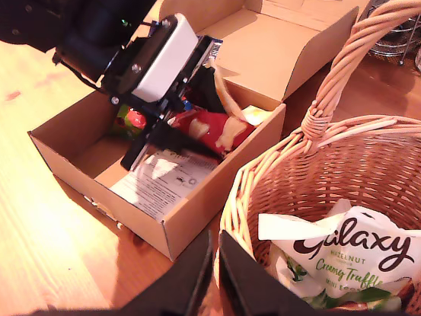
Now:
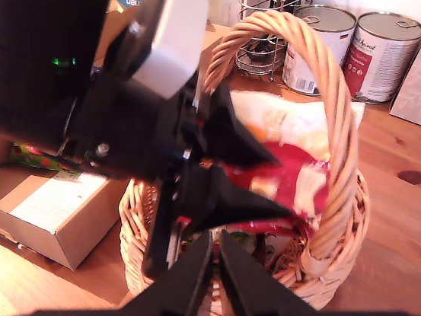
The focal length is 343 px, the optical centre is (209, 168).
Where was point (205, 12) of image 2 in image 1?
out of view
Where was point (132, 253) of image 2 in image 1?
hidden
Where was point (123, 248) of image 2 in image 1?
hidden
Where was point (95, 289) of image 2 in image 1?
hidden
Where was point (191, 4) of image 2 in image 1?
out of view
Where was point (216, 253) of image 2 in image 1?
on the gripper
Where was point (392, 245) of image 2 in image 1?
out of view
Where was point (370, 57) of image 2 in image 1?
out of view
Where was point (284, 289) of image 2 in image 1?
on the gripper
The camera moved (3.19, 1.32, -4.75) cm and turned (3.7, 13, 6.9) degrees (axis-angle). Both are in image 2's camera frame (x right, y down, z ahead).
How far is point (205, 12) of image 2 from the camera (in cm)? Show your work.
In image 1: out of view, so can't triangulate
Estimated depth ~ 15.5 cm
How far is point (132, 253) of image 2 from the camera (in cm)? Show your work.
In image 1: hidden, so can't triangulate
Estimated depth ~ 26.2 cm
